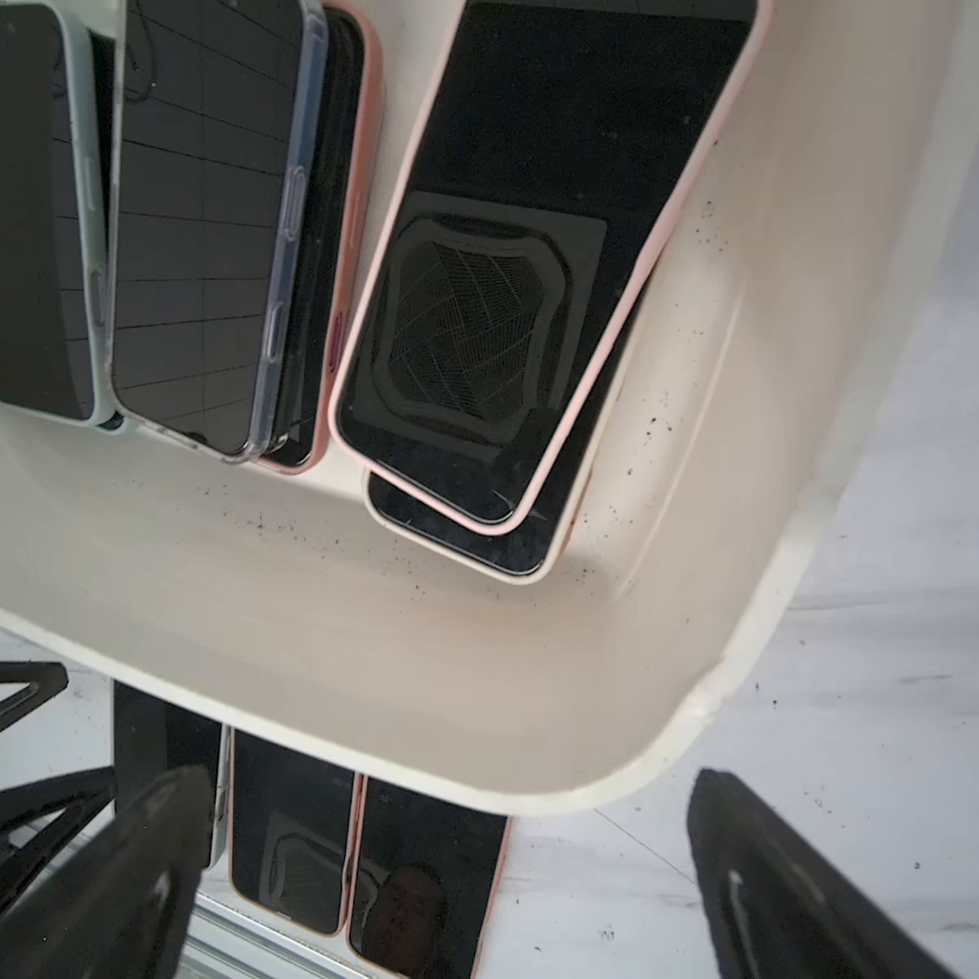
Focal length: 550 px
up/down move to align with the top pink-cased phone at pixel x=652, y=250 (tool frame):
up by 3 inches
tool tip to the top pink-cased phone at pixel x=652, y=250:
5 inches
